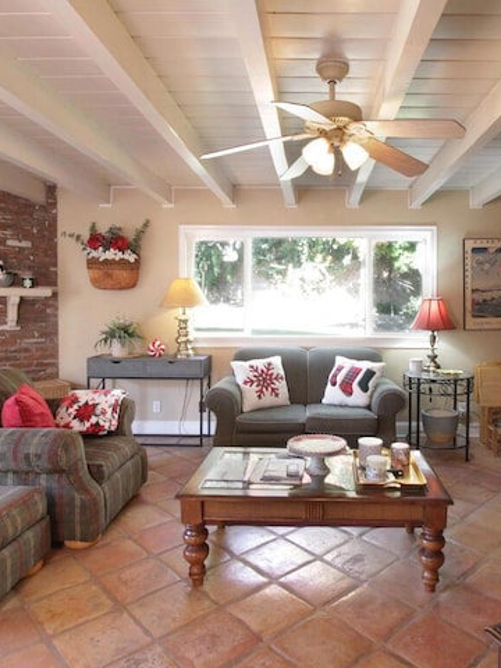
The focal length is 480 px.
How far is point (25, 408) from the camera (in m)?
2.594
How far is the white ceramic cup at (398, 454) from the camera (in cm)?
236.9
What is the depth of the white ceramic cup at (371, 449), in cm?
240.2
